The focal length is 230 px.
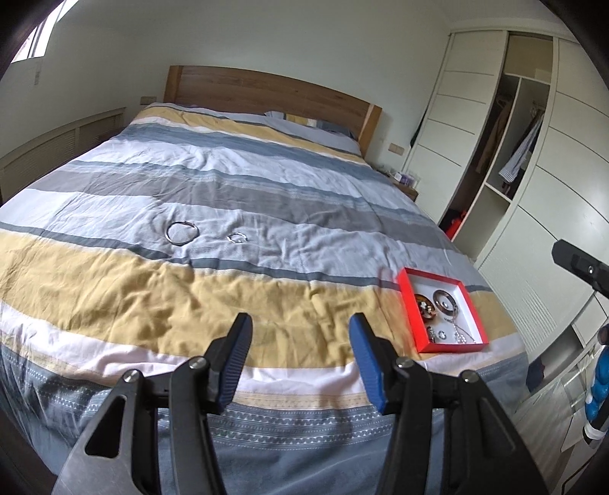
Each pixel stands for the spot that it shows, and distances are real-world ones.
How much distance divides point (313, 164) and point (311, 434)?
1.10 meters

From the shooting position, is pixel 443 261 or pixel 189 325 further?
pixel 443 261

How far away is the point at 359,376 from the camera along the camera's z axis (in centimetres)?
29.9

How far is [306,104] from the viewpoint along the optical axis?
1.62 m

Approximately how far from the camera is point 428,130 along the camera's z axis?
173.9 centimetres

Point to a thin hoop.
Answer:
(182,232)

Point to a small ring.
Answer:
(237, 238)

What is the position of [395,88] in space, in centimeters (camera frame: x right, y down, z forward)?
(86.0, -153.9, 160.9)

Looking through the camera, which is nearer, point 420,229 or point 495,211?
point 420,229

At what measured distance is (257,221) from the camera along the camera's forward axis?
1.745ft

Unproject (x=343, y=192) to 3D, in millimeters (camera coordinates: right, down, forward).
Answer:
(164, -249, 872)

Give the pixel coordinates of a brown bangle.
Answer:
(425, 305)

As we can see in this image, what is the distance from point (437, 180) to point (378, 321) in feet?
5.82

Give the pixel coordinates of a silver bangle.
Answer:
(445, 298)

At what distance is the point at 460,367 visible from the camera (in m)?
0.34

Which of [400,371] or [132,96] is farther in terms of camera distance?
[132,96]

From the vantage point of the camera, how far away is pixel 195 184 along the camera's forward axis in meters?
0.59

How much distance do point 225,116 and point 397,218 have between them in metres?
1.30

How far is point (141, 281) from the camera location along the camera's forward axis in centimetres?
29.7

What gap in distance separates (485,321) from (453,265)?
23.6 centimetres

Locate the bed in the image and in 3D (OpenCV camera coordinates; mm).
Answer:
(236, 183), at (-199, -224, 676)

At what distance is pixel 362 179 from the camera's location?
1147mm
